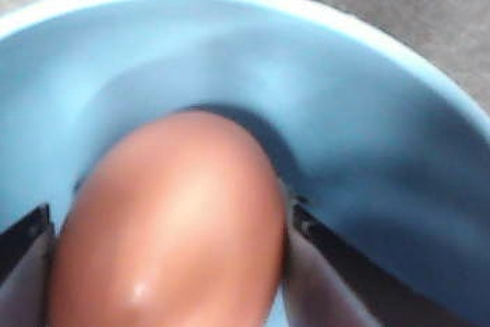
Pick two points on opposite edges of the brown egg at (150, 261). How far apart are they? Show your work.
Actual size ≈ 4.0 cm
Endpoints: (64, 224), (267, 311)
Size in pixels = √((267 - 64)² + (311 - 224)²) = 221 px
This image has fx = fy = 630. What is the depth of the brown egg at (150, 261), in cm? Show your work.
Distance from the camera = focal length × actual size / size in pixels = 630 × 4.0 / 221 = 11.4 cm
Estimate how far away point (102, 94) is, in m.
0.12
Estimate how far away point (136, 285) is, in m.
0.10
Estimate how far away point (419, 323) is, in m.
0.09
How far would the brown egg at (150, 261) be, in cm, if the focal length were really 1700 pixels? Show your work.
Distance from the camera = focal length × actual size / size in pixels = 1700 × 4.0 / 221 = 30.8 cm
